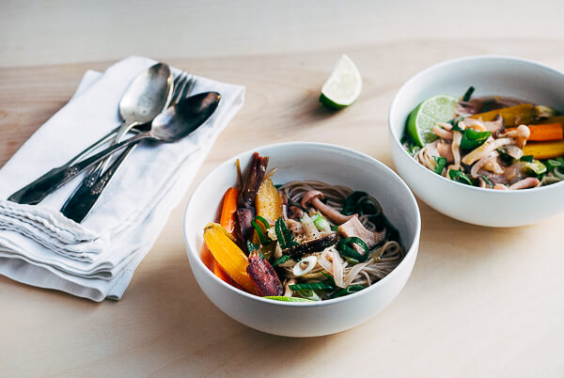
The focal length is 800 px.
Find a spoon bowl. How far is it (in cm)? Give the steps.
Pixel: (184, 117)
Edge pixels: (151, 137), (220, 95)
Apparent span = √((220 − 151)² + (137 − 95)²) = 81 px
Real span ≈ 6.5 cm
Depth = focal length × real span ÷ apparent span = 800 × 6.5 ÷ 81 = 64.2 cm
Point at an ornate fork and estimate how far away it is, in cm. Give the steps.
Pixel: (102, 179)
Edge pixels: (67, 216), (193, 75)
Apparent span = √((193 − 67)² + (216 − 75)²) = 189 px
Real span ≈ 13.8 cm
Depth = focal length × real span ÷ apparent span = 800 × 13.8 ÷ 189 = 58.4 cm
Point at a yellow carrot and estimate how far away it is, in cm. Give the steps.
Pixel: (228, 255)
Edge pixels: (208, 224), (253, 291)
Apparent span = √((253 − 208)² + (291 − 224)²) = 81 px
Real span ≈ 5.3 cm
Depth = focal length × real span ÷ apparent span = 800 × 5.3 ÷ 81 = 52.3 cm
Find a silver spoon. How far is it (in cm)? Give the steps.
Pixel: (159, 132)
Edge pixels: (20, 197), (219, 98)
Apparent span = √((219 − 20)² + (197 − 98)²) = 222 px
Real span ≈ 17.8 cm
Depth = focal length × real span ÷ apparent span = 800 × 17.8 ÷ 222 = 64.1 cm
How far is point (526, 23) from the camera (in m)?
0.779
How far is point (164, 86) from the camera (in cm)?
67.3
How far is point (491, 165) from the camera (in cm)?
58.3
